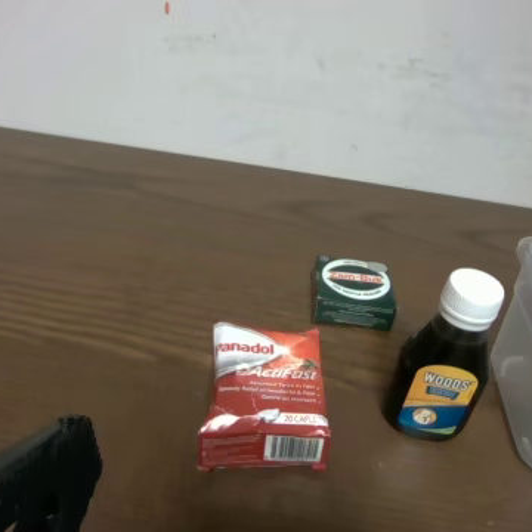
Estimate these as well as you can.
Judged by actual dimensions rather than image size, the smaller of the white cap at (473, 294) and the bottle is the white cap.
The white cap at (473, 294), compared to the small green box at (355, 297), appears on the right side in the image.
To place the bottle at the small green box at (355, 297), the robot would have to move it horizontally to the left in the image.
